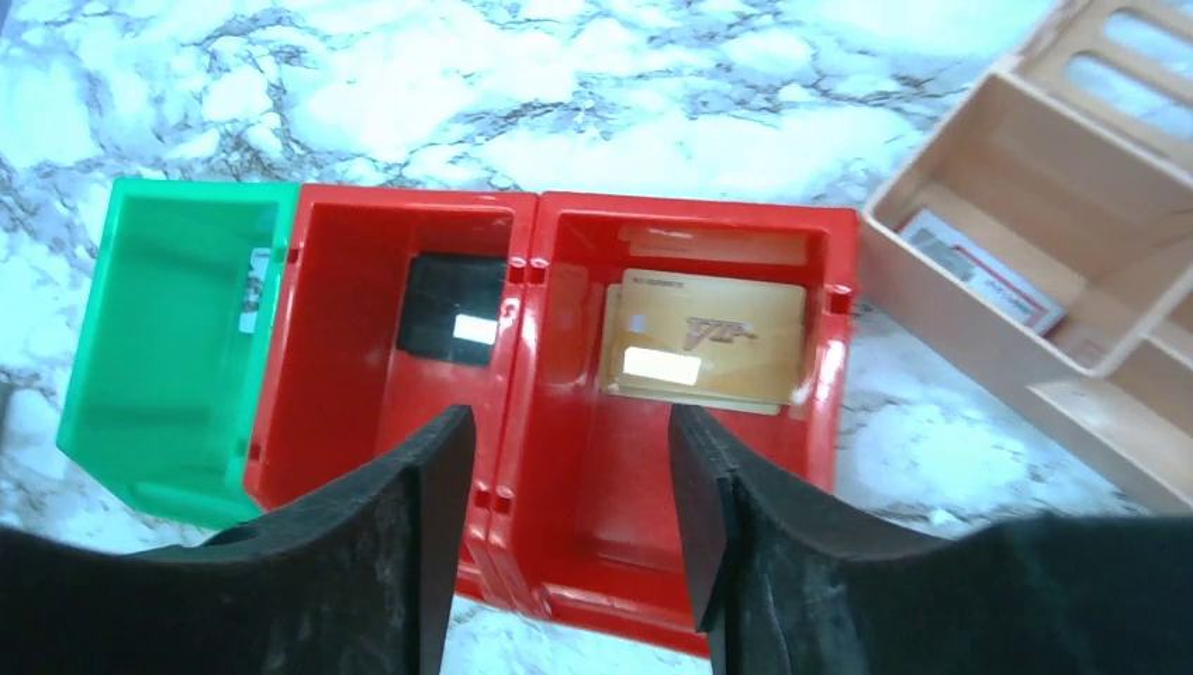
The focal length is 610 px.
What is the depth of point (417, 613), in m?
0.114
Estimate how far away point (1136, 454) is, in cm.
24.1
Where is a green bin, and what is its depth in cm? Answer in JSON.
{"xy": [159, 411], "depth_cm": 34.0}
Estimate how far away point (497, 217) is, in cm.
25.6
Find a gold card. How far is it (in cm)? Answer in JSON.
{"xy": [706, 329], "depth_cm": 28.8}
